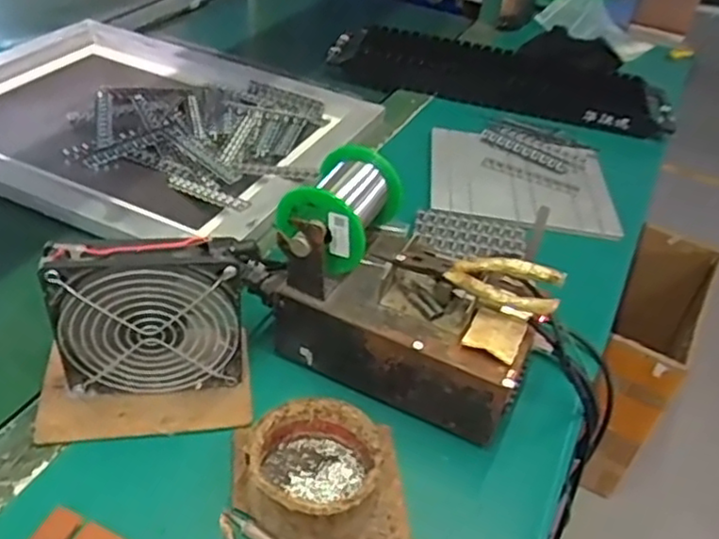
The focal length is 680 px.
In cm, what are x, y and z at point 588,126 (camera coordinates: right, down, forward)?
(30.7, -19.1, 92.0)

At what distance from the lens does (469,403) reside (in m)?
0.464

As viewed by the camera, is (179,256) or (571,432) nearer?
(179,256)

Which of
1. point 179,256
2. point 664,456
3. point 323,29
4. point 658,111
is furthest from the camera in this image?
point 664,456

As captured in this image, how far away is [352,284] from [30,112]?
0.515 meters

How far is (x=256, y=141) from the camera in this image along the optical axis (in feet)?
2.546

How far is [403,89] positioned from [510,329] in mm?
551

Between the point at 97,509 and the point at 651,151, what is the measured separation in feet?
2.722

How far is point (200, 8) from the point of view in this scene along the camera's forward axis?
1.168 metres

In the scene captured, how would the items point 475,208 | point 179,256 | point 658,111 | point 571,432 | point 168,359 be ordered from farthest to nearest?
point 658,111 > point 475,208 > point 571,432 > point 168,359 > point 179,256

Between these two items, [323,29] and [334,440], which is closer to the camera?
[334,440]

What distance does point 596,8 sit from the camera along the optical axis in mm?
1180

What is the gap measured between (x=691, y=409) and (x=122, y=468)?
1.416 m

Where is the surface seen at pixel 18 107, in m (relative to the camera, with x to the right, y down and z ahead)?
(-0.401, -0.190, 0.793)

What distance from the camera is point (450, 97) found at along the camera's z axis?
0.948m

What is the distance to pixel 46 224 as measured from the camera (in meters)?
0.630

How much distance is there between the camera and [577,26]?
116.4 centimetres

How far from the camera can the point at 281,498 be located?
15.30 inches

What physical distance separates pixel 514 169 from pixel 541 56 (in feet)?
1.090

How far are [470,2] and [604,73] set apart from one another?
1.307 feet

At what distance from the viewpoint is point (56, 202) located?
62.9 centimetres

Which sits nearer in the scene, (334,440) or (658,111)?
(334,440)

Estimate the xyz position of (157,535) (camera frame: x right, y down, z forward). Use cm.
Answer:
(-12.3, 16.2, 40.9)
